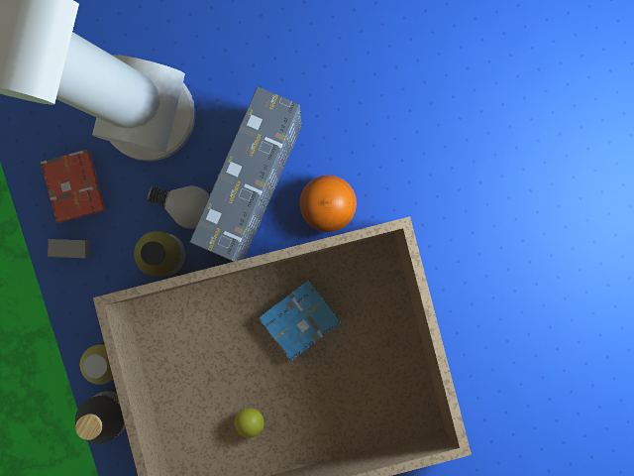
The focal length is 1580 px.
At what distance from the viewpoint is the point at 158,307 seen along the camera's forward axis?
214.0cm

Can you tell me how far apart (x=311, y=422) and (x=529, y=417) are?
29.6cm

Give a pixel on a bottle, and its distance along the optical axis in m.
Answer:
(159, 254), 1.975 m

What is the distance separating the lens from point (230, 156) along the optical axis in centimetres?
186.7

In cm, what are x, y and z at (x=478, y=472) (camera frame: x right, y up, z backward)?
(22.0, -31.8, -213.9)

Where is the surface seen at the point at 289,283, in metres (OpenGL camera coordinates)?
(-0.037, -0.061, -2.141)

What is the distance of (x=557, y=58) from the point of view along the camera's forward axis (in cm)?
215.2

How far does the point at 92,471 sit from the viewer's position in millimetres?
3056

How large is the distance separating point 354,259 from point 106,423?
0.41 m

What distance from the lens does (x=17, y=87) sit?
1552 millimetres

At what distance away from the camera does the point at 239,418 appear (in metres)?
2.10

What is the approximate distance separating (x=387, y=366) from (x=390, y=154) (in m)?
0.29

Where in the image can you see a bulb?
(180, 203)

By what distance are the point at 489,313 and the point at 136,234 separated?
0.49 meters

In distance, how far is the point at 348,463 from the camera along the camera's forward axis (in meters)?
2.05

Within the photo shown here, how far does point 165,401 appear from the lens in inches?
84.16

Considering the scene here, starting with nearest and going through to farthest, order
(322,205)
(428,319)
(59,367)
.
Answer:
(428,319) → (322,205) → (59,367)

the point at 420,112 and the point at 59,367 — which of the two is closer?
the point at 420,112
